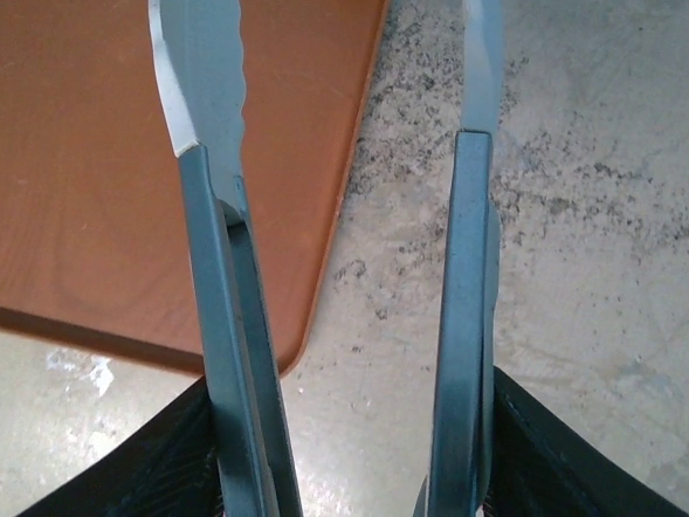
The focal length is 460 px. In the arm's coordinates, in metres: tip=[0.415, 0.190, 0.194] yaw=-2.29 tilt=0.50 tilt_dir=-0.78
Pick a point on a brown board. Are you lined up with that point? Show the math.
Brown board: at (80, 241)
Where the gripper would land: (345, 292)
Gap right in the image ≈ -0.159 m
Gap up in the image ≈ 0.032 m
Image right, in the arm's axes = (cos(yaw), sin(yaw)) = (cos(-2.29), sin(-2.29)) = (-0.659, -0.752)
Image up, in the arm's axes = (-sin(yaw), cos(yaw)) = (0.752, -0.659)
Move = gap right × image right + gap up × image up = -0.159 × (-0.659, -0.752) + 0.032 × (0.752, -0.659) = (0.129, 0.098) m
Goal = tip + move = (0.415, 0.190) + (0.129, 0.098) = (0.544, 0.288) m
Distance to move = √(0.129² + 0.098²) = 0.162 m
Lined up (within 0.02 m)? 0.162 ≥ 0.02, so no
